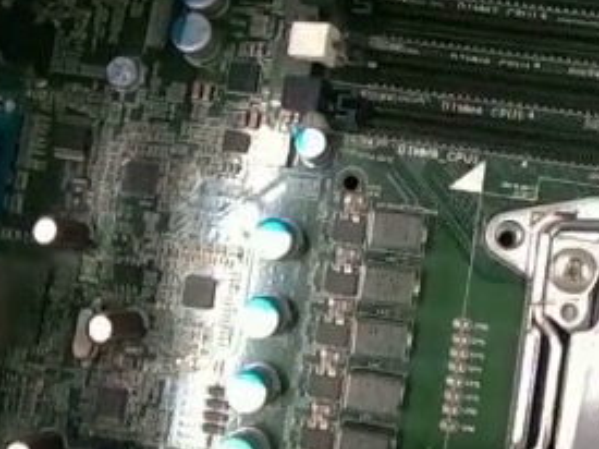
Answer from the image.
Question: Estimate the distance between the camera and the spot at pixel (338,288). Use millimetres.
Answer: The depth is 172 millimeters.

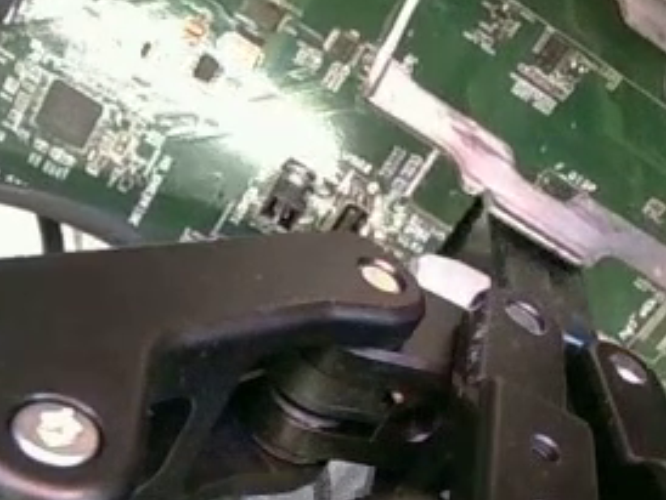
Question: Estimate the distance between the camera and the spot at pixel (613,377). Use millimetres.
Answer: The depth is 129 millimeters.

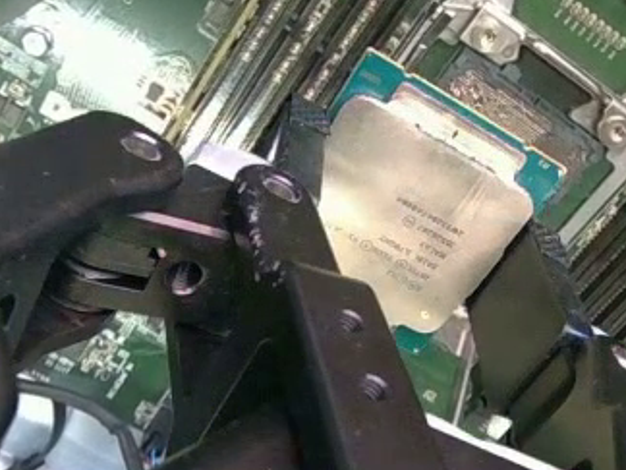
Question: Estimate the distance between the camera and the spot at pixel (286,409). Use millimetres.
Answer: The depth is 81 millimeters.

